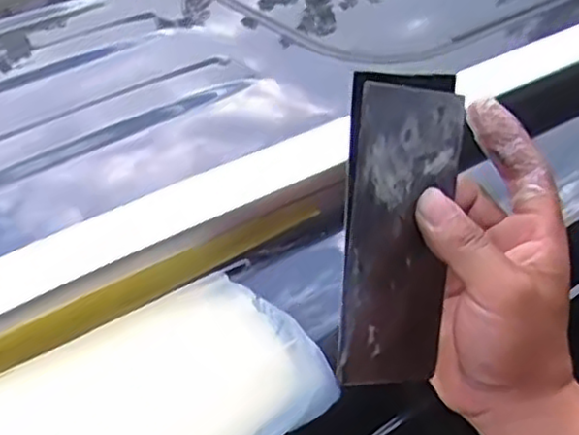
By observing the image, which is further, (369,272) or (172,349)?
(172,349)

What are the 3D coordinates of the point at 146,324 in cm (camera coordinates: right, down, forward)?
(-7.5, 5.7, 39.0)

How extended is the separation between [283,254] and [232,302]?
4.0cm

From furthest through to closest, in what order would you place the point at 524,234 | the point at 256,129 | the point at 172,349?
the point at 256,129, the point at 172,349, the point at 524,234

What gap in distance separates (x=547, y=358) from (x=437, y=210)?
0.275 ft

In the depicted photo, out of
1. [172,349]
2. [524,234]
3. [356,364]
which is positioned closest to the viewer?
[356,364]

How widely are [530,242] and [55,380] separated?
246 millimetres

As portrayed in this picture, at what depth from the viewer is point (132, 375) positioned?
1.231 ft

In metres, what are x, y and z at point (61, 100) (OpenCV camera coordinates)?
(-0.196, -0.100, 0.663)

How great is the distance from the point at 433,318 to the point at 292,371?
2.92 inches

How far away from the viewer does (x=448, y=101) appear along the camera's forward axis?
345 millimetres

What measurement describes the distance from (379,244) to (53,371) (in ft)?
0.610

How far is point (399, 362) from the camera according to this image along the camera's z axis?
32.8 centimetres

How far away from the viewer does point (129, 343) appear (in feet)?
1.267

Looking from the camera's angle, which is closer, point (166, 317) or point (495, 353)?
point (495, 353)

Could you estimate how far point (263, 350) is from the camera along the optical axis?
0.366 metres

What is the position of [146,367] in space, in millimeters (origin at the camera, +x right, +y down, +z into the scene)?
(-73, 77, 376)

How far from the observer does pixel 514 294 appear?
0.307 m

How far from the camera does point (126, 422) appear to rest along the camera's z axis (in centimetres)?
35.6

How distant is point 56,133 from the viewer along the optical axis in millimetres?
668

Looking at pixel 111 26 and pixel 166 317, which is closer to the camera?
pixel 166 317

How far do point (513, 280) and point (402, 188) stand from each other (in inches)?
2.47

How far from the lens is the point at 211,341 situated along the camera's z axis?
14.85 inches
